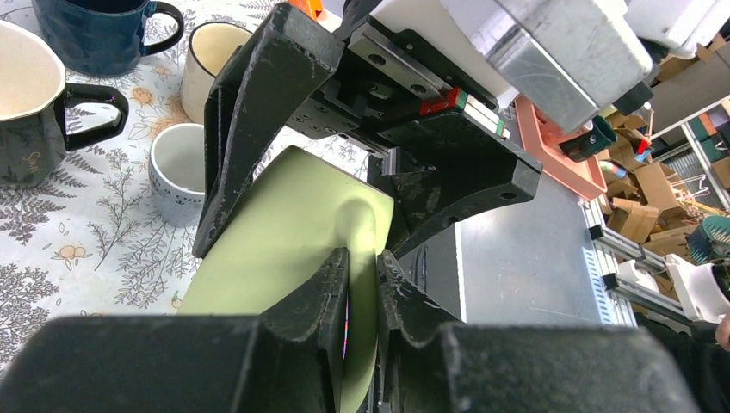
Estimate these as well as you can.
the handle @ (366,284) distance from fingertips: 19 millimetres.
